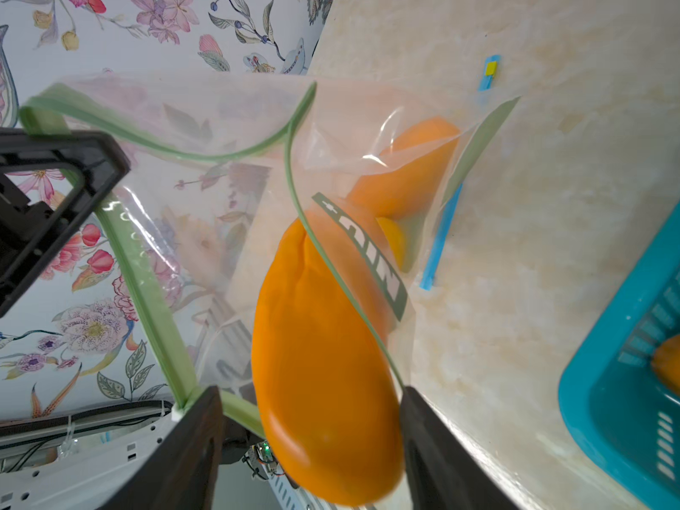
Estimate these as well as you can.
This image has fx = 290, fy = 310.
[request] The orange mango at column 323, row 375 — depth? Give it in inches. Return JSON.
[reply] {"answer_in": 3.9}
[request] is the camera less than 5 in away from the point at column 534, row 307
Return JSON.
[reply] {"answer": false}
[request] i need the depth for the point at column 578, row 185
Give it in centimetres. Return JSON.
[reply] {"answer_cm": 27.8}
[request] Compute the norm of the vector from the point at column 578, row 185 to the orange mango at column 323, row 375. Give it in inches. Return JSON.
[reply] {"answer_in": 11.8}
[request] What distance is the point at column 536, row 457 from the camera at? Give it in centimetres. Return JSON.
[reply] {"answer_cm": 27.3}
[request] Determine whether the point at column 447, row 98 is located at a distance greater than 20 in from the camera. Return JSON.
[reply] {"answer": false}
